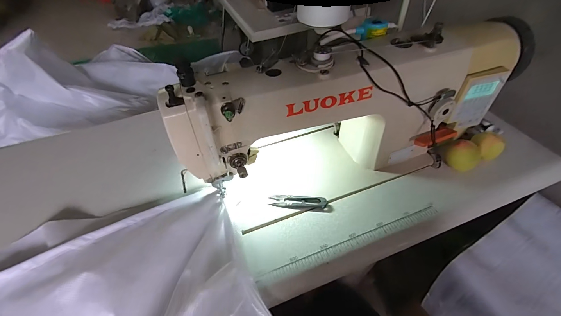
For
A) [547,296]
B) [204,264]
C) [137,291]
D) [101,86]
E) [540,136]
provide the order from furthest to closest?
[101,86] → [540,136] → [547,296] → [204,264] → [137,291]

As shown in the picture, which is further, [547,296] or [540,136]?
[540,136]

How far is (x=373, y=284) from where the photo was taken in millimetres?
1062

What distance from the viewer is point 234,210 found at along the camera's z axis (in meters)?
0.456

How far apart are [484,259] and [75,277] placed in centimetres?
78.0

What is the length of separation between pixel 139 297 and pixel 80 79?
1211 mm

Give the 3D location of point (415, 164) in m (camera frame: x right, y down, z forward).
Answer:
(0.260, 0.013, 0.515)

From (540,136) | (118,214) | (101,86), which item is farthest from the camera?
(101,86)

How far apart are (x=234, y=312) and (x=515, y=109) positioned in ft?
3.853

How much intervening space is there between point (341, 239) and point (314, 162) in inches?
7.29

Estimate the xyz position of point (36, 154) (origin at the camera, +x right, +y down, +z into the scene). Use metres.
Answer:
(-0.583, -0.008, 0.639)

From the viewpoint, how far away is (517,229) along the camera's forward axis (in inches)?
25.06

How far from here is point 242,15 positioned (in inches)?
47.04

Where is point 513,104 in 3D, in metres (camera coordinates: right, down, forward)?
(0.854, -0.197, 0.977)

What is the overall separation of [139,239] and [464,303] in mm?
665

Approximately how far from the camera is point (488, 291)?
561 mm

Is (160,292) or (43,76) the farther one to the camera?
(43,76)

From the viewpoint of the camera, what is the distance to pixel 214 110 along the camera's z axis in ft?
1.043

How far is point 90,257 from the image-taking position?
0.383 meters

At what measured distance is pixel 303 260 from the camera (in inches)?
15.85

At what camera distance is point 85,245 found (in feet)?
1.329

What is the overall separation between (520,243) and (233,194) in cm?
66.9
